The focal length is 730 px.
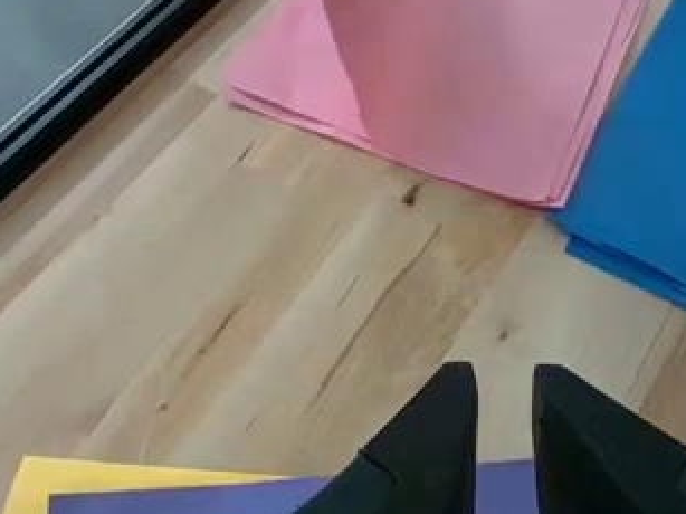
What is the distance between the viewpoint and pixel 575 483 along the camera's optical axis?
0.08m

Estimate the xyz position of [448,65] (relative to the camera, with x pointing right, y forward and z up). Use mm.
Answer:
(72, 487, 129)

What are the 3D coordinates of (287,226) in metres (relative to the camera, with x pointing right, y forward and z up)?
(-0.031, 0.434, 0.018)

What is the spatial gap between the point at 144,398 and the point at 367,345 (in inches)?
4.69

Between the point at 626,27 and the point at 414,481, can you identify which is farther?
the point at 626,27

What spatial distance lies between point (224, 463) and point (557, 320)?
7.52 inches

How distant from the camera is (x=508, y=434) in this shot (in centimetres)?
36.2

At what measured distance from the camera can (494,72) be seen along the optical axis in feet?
1.58

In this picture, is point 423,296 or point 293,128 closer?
point 423,296

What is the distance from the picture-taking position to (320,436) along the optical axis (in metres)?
0.37

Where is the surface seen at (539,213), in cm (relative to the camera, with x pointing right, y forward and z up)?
(11.8, 42.5, 2.6)

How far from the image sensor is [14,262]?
437 millimetres

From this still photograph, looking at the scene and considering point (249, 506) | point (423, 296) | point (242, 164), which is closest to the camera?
point (249, 506)

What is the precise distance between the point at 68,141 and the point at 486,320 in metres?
0.28

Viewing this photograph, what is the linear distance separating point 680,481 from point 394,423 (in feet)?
0.10

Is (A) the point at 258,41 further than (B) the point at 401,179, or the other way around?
(A) the point at 258,41

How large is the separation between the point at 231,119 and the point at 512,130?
0.18m

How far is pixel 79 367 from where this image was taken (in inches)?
15.78

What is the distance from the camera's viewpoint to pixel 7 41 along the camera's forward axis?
1784mm

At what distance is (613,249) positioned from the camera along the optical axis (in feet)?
1.33

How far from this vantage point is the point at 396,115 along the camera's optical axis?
1.539 feet

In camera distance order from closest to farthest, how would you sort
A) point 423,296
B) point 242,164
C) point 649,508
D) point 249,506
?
point 649,508 < point 249,506 < point 423,296 < point 242,164

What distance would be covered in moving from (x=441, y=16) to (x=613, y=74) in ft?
0.42
